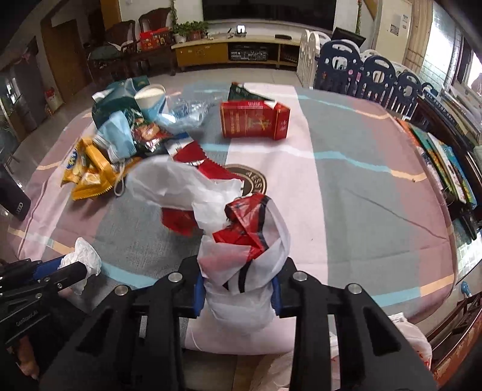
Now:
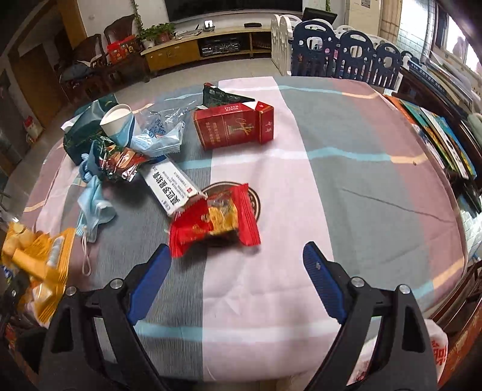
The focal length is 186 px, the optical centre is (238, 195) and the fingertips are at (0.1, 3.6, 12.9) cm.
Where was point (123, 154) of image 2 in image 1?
[148, 128]
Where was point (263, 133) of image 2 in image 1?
[278, 130]
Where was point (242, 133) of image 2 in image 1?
[259, 128]
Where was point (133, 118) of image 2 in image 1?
[164, 99]
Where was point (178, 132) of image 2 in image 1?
[200, 114]
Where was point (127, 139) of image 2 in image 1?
[156, 115]
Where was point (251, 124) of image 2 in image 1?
[269, 121]
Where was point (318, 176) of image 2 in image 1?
[321, 173]
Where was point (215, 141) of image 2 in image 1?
[235, 131]
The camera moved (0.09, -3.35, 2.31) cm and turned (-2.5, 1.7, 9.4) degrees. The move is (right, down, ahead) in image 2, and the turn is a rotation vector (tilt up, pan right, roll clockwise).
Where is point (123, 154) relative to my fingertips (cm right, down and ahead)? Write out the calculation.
Match in image 1: (148, 128)
Lens distortion: too large to triangulate
Depth ≈ 20.0 cm
Right of the camera ≈ -14.8 cm
Down from the camera ≈ -5.2 cm
From the fingertips = (right, down, depth) - fingertips = (-14.8, -5.2, 20.0) - (0.1, 3.6, 12.9) = (-14.9, -8.8, 7.1) cm
Between the fingers? no
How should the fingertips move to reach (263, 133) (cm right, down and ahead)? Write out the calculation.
Match in image 1: (278, 130)
Lens distortion: too large to triangulate
Depth ≈ 23.5 cm
Right of the camera ≈ 3.3 cm
Down from the camera ≈ -8.2 cm
From the fingertips = (right, down, depth) - fingertips = (3.3, -8.2, 23.5) - (0.1, 3.6, 12.9) = (3.2, -11.8, 10.6) cm
Between the fingers? no
